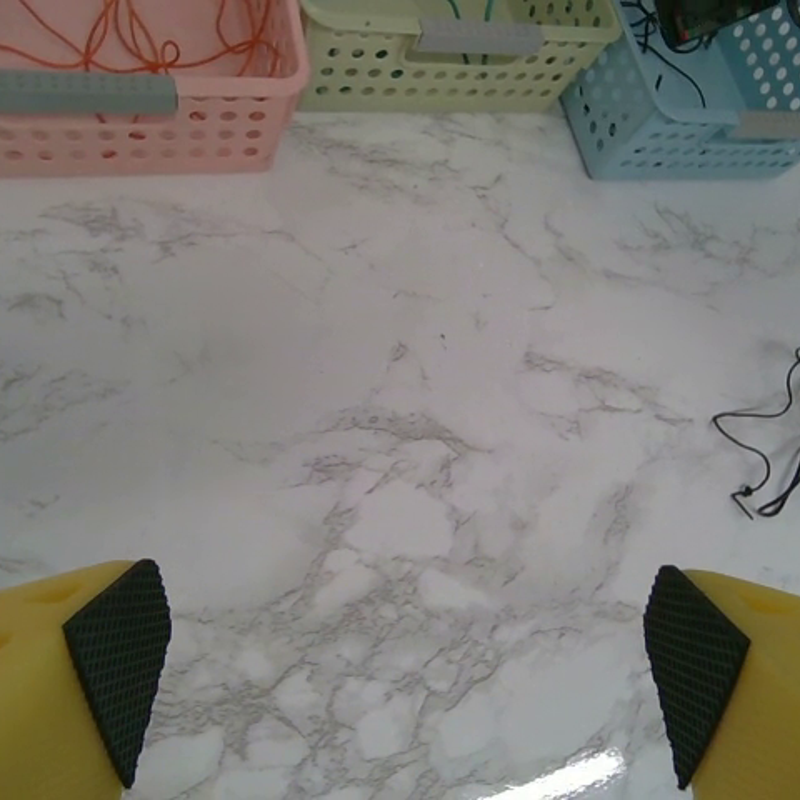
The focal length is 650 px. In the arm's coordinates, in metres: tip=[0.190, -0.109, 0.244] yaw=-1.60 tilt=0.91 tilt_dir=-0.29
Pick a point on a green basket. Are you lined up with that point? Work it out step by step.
Green basket: pixel (384, 54)
Spot straight below the gripper: (250, 627)
Error right in the image ≈ 0.040 m
Error up in the image ≈ 0.315 m
Image right, in the arm's axes = (cos(yaw), sin(yaw)) = (cos(-1.60), sin(-1.60)) = (-0.029, -1.000)
Image up, in the arm's axes = (-sin(yaw), cos(yaw)) = (1.000, -0.029)
Move = error right × image right + error up × image up = 0.040 × (-0.029, -1.000) + 0.315 × (1.000, -0.029) = (0.314, -0.049) m
Goal = tip + move = (0.190, -0.109) + (0.314, -0.049) = (0.504, -0.158) m
Length of the move = √(0.314² + (-0.049)²) = 0.318 m
Lined up (within 0.02 m)? 0.318 ≥ 0.02, so no
